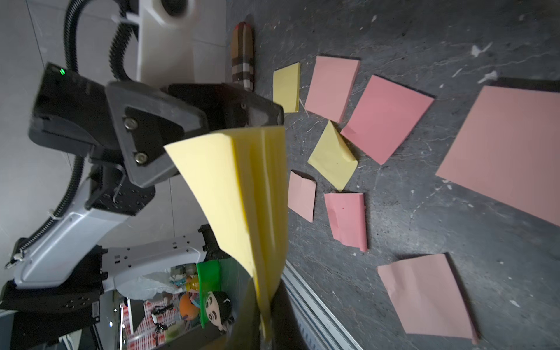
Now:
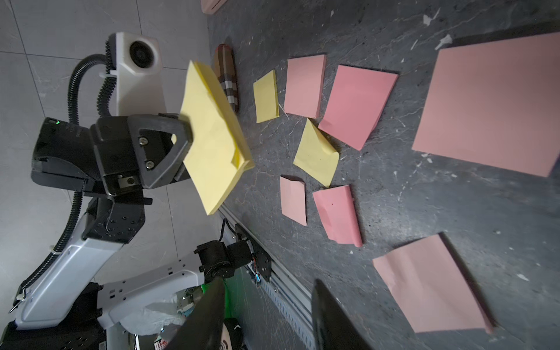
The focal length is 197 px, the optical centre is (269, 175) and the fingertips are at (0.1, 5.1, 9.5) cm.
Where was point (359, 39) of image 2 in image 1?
[399, 53]
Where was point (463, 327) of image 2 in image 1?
[451, 335]
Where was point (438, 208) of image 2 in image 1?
[448, 231]
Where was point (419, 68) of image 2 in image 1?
[457, 97]
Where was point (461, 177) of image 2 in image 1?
[477, 208]
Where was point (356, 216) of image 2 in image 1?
[366, 223]
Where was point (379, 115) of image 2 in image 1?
[407, 135]
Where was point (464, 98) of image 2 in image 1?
[498, 138]
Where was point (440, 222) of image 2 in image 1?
[448, 244]
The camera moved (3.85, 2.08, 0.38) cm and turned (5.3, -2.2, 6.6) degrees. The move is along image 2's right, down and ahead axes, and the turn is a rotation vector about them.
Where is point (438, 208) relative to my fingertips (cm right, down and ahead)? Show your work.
Same point in image 1: (448, 231)
Lens distortion: small
Without the rotation = (448, 231) rotated by (-5.3, 2.2, -6.6) degrees = (474, 231)
Parallax in x = 474 - 438 = 36 px
Pixels from centre = 474 - 269 = 205 px
Depth = (focal length × move right - pixels from centre × move ahead) / parallax = (197 × 3.85 - 205 × 0.38) / 36 = (758.45 - 77.9) / 36 = 680.55 / 36 = 18.9 cm
Right of the camera ≈ 16.3 cm
Down from the camera ≈ 3.0 cm
From the fingertips = (right, down, depth) - fingertips = (16.3, 3.0, 18.9) - (0.1, 5.1, 9.5) = (16.2, -2.1, 9.4) cm
Between the fingers? no
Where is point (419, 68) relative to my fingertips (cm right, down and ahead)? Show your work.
Same point in image 1: (457, 97)
Lens distortion: small
Without the rotation = (457, 97) rotated by (-5.3, 2.2, -6.6) degrees = (455, 94)
Parallax in x = 455 - 419 = 36 px
Pixels from centre = 455 - 269 = 186 px
Depth = (focal length × move right - pixels from centre × move ahead) / parallax = (197 × 3.85 - 186 × 0.38) / 36 = (758.45 - 70.68) / 36 = 687.77 / 36 = 19.1 cm
Right of the camera ≈ 14.7 cm
Down from the camera ≈ -9.7 cm
From the fingertips = (right, down, depth) - fingertips = (14.7, -9.7, 19.1) - (0.1, 5.1, 9.5) = (14.6, -14.8, 9.6) cm
Between the fingers? no
